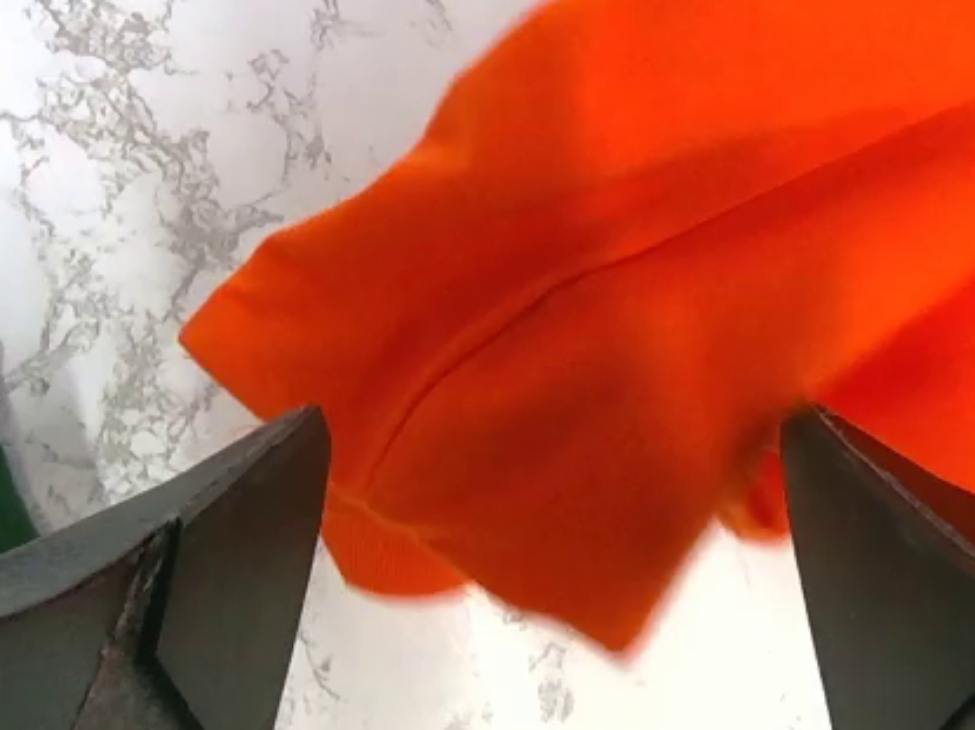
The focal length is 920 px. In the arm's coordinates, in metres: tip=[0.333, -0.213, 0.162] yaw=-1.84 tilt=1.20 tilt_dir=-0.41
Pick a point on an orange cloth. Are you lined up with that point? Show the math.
Orange cloth: at (900, 130)
Where the gripper would land if lowered vertically: (525, 443)
Offset right in the image ≈ 0.042 m
Offset up in the image ≈ 0.043 m
Image right, in the arm's axes = (cos(yaw), sin(yaw)) = (cos(-1.84), sin(-1.84)) = (-0.266, -0.964)
Image up, in the arm's axes = (-sin(yaw), cos(yaw)) = (0.964, -0.266)
Move = offset right × image right + offset up × image up = 0.042 × (-0.266, -0.964) + 0.043 × (0.964, -0.266) = (0.030, -0.052) m
New position = tip + move = (0.333, -0.213) + (0.030, -0.052) = (0.363, -0.265) m
Length of the move = √(0.030² + (-0.052)²) = 0.060 m
Lined up (within 0.02 m)? 0.060 ≥ 0.02, so no
